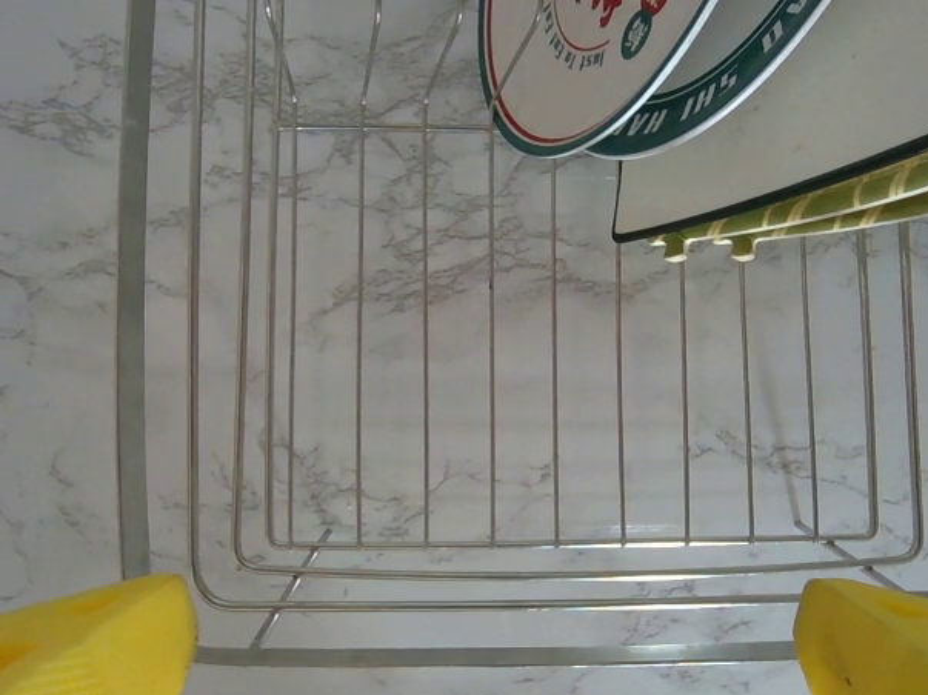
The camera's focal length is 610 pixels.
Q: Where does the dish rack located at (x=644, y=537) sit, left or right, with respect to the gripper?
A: The answer is right.
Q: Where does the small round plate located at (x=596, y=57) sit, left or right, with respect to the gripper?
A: The answer is right.
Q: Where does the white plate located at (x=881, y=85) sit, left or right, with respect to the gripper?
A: The answer is right.
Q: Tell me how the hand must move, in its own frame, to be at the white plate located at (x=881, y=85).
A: The TCP reaches the white plate located at (x=881, y=85) after a tool-frame translation of 12 centimeters to the right, 8 centimeters up and 13 centimeters forward.
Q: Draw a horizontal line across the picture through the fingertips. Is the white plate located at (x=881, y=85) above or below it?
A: The white plate located at (x=881, y=85) appears above the fingertips in the picture.
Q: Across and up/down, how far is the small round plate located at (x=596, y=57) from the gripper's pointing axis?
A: It's 4 centimeters to the right and 9 centimeters up in the gripper's frame.
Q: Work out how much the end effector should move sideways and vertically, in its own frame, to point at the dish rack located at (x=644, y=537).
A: Aligning the claw with the dish rack located at (x=644, y=537) in the gripper's own frame takes 7 centimeters to the right and 13 centimeters down.
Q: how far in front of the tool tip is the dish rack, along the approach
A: The dish rack: 17 centimeters.
